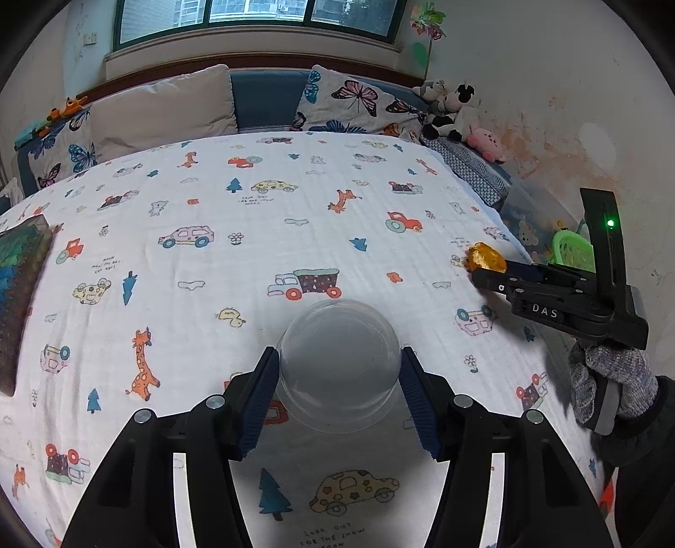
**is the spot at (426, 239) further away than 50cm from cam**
No.

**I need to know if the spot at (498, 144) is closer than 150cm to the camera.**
Yes.

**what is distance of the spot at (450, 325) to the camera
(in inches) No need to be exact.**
8in, roughly.

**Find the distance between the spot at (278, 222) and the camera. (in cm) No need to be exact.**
Roughly 23cm from the viewpoint.

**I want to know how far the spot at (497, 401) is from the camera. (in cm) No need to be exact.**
16cm.

